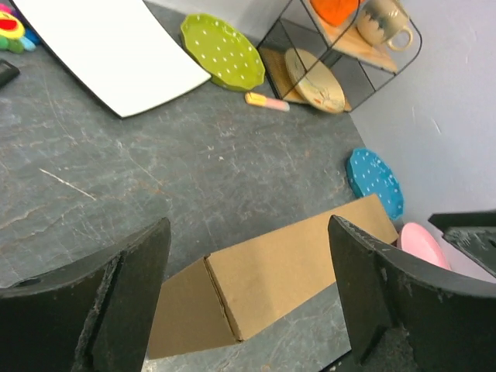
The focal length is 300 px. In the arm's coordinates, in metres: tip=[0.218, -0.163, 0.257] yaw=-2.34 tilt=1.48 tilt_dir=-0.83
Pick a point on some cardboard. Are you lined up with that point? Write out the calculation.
Cardboard: at (228, 296)
Going straight down, the gripper lands at: (119, 312)
Offset right in the image ≈ 0.029 m
Offset up in the image ≈ -0.016 m, after correcting for the viewing angle (in raw pixels, the point is above the landing spot)
Image right, in the arm's axes = (cos(yaw), sin(yaw)) = (cos(-2.34), sin(-2.34)) = (-0.696, -0.718)
Image up, in the arm's axes = (-sin(yaw), cos(yaw)) = (0.718, -0.696)
Move = offset right * image right + offset up * image up = 0.029 * (-0.696, -0.718) + (-0.016) * (0.718, -0.696) = (-0.032, -0.010) m
Goal = tip + move = (0.218, -0.163) + (-0.032, -0.010) = (0.186, -0.173) m
Distance to move = sqrt((-0.032)^2 + (-0.010)^2) = 0.034 m
Lined up (within 0.02 m)? 0.034 >= 0.02, so no
